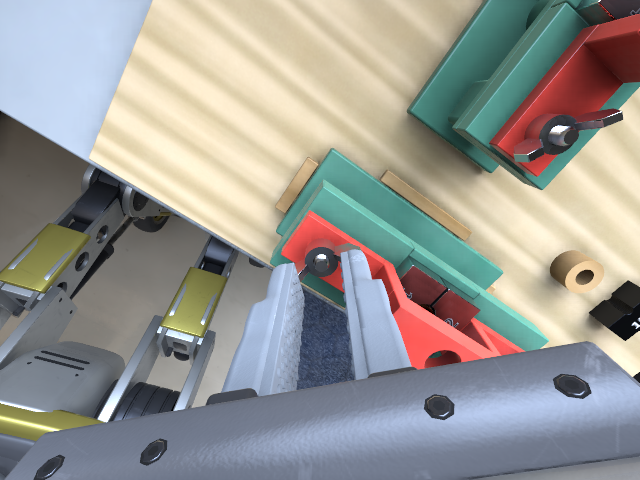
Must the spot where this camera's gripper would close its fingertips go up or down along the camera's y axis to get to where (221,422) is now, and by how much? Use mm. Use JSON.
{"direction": "down", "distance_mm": 17}

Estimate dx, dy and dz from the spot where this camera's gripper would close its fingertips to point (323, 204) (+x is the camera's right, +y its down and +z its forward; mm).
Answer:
(1, -36, 26)

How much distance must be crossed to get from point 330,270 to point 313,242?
17 mm

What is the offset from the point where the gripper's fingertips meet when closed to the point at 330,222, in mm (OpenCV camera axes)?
(5, -26, 30)

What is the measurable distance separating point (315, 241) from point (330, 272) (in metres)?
0.018

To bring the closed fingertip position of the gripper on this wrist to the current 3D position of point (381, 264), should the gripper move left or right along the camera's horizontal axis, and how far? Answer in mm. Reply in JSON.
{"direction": "right", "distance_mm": 33}

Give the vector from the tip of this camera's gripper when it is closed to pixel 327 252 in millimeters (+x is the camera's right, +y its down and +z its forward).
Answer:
(3, -10, 11)

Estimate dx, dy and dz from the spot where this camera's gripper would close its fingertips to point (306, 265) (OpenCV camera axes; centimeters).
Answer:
(-0.8, -0.4, 1.3)

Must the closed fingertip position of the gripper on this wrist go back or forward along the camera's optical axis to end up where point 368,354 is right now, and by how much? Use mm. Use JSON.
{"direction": "back", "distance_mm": 67}

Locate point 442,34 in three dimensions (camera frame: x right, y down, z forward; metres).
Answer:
(0.082, -0.138, 0.220)

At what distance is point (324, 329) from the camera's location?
117.9 cm

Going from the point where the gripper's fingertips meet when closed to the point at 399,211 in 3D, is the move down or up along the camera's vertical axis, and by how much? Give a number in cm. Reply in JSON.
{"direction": "up", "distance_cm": 3.9}

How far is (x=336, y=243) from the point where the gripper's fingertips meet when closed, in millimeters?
30

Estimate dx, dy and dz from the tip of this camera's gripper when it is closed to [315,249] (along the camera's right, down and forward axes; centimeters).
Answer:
(-0.3, -1.2, 1.0)

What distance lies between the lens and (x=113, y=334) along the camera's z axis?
137.5cm

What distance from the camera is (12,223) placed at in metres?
1.182

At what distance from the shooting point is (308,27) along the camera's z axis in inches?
8.62

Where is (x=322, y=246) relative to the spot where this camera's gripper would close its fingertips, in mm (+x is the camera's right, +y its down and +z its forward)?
(0, -13, 10)

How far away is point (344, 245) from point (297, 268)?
2.6cm

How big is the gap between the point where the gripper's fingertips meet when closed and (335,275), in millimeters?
34
